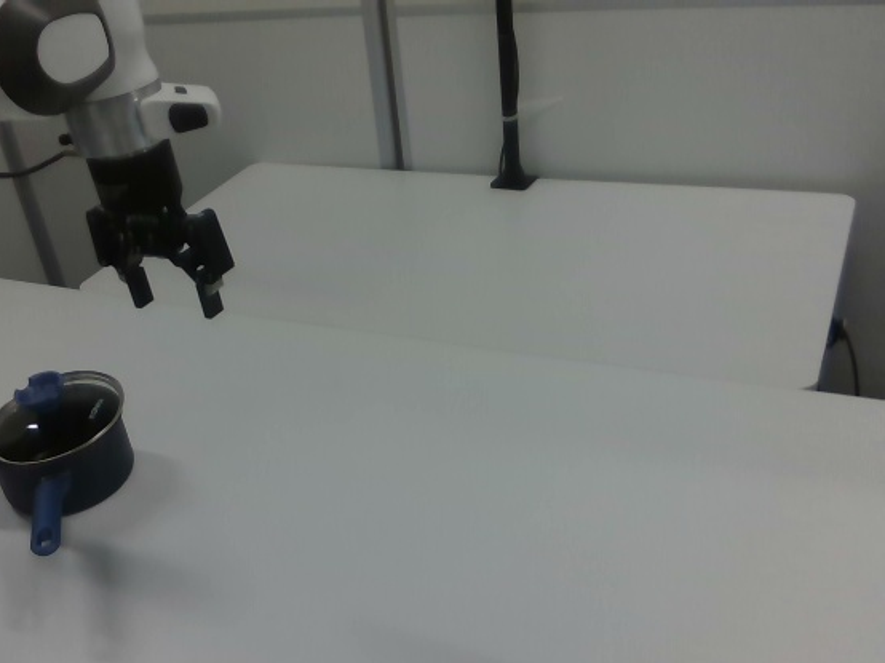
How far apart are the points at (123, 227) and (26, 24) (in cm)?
23.9
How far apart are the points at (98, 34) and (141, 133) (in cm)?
9.5
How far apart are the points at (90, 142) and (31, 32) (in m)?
0.132
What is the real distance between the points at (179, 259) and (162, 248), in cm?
2.0
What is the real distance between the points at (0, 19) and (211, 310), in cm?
31.4
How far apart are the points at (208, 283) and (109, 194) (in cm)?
11.7
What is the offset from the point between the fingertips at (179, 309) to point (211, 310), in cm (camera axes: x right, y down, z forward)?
3.7, 0.4, -3.4
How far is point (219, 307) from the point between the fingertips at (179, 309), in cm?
5.6
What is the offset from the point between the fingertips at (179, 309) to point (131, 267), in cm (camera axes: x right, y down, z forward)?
-4.7, -4.1, 0.0
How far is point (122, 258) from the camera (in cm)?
92.2
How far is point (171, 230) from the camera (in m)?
0.874
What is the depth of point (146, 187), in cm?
84.6
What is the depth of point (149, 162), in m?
0.839
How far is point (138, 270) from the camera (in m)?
0.953
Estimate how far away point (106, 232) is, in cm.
93.0
